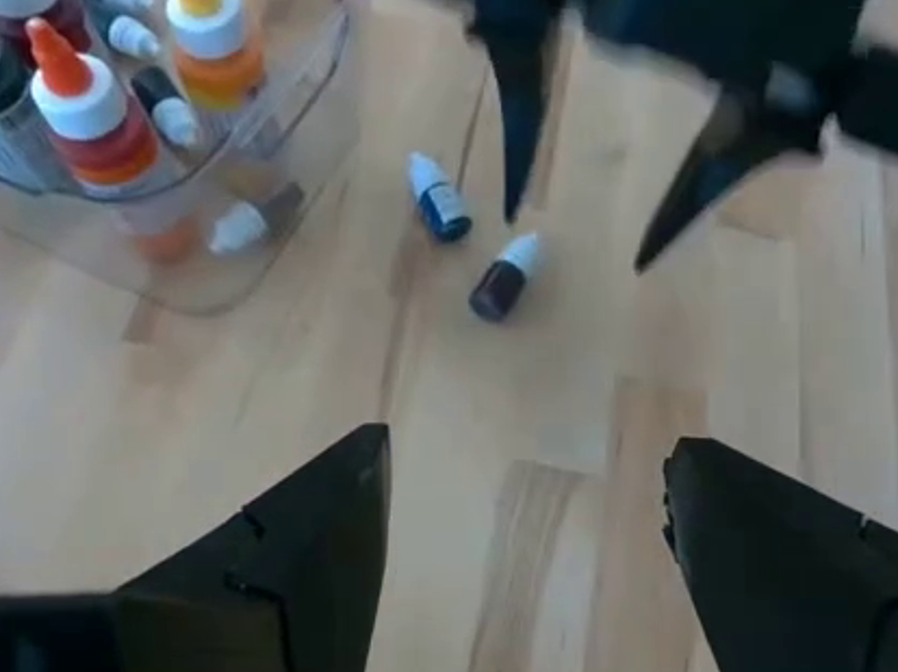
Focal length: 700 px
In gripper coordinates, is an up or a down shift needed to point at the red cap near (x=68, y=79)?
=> up
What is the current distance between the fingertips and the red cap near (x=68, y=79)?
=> roughly 233 mm
